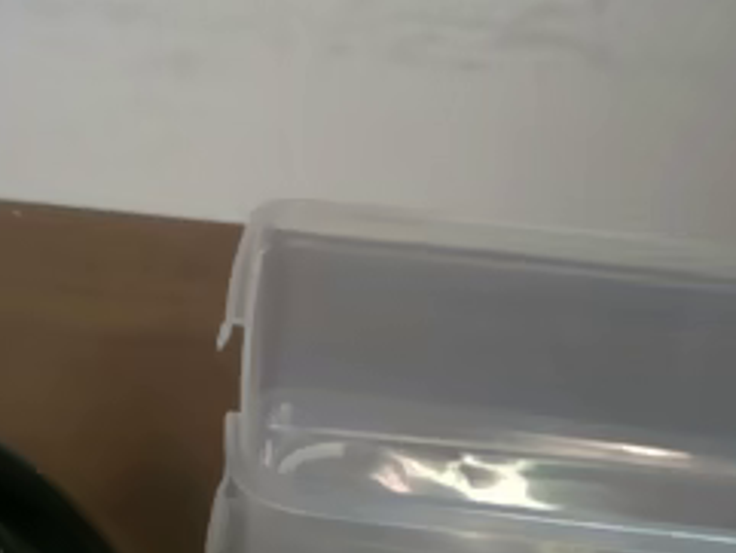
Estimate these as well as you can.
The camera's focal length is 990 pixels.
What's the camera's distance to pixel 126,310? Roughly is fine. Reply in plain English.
The distance from the camera to pixel 126,310 is 51cm.
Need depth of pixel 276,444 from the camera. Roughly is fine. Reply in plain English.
Pixel 276,444 appears at a camera distance of 40cm.
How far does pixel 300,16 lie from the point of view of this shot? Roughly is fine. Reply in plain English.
The estimated depth of pixel 300,16 from the camera is 58cm.
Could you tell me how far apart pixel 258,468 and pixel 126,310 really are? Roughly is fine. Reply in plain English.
The distance separating pixel 258,468 and pixel 126,310 is roughly 30cm.
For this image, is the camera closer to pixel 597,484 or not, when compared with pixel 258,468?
nope
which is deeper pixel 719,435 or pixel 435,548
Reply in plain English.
Of the two, pixel 719,435 and pixel 435,548, the farther is pixel 719,435.
